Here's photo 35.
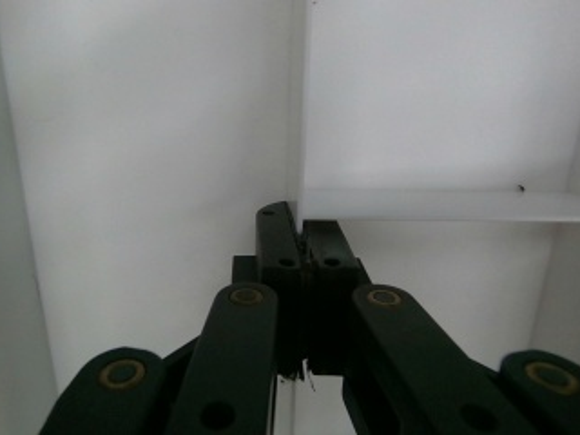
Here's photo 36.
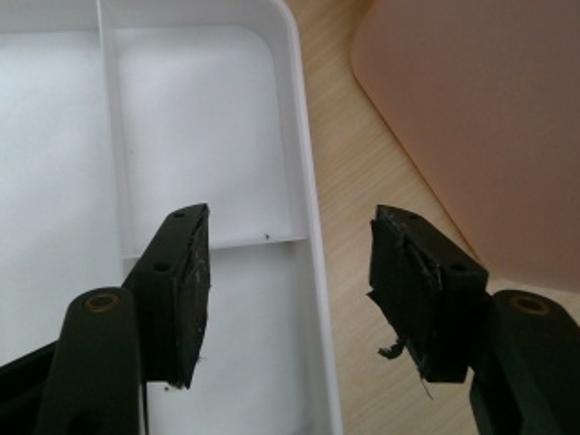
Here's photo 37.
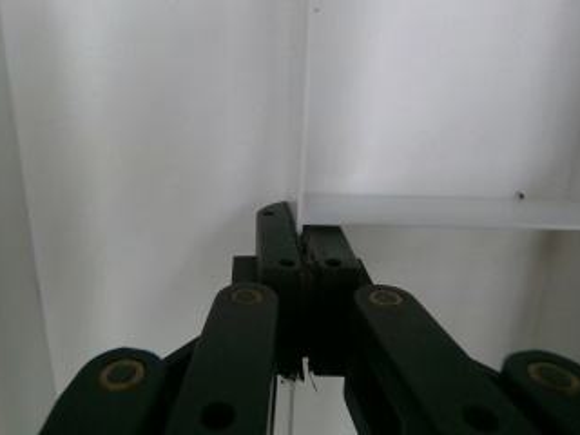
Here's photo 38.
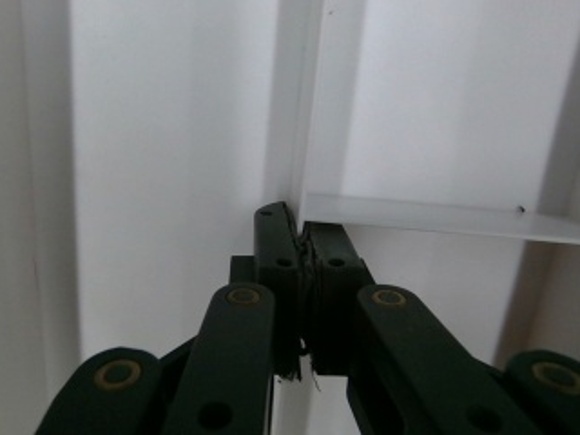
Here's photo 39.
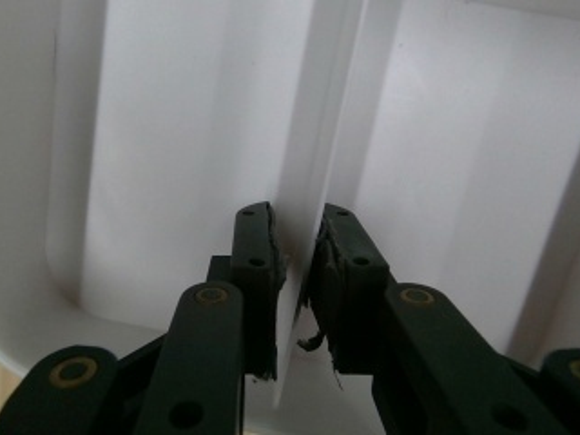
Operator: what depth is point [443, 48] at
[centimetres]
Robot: It's roughly 14.9 centimetres from the lens.
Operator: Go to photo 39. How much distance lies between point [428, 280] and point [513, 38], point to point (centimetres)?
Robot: Straight line: 9.7 centimetres.
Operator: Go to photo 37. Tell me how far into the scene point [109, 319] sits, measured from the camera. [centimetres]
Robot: About 16.8 centimetres from the camera.
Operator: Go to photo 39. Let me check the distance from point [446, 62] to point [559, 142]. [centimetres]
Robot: Close to 5.5 centimetres.
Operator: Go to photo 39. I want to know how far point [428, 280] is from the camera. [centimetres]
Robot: Roughly 17.2 centimetres from the viewpoint.
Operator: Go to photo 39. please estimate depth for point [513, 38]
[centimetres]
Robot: Roughly 14.7 centimetres from the viewpoint.
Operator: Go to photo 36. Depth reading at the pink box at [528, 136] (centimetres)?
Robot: Somewhere near 13.1 centimetres.
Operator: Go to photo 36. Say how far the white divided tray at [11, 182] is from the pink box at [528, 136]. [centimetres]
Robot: Just about 20.1 centimetres.
